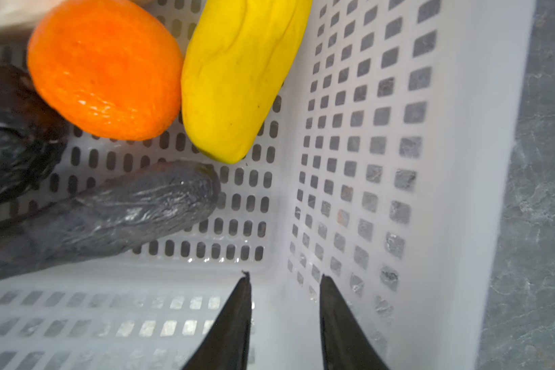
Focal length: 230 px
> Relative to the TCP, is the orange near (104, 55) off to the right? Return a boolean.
false
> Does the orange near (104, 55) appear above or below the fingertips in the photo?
above
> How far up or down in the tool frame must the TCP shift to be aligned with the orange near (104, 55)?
8 cm up
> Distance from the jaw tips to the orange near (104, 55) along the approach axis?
~4 cm
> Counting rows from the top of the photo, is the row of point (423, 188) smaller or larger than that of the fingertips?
smaller
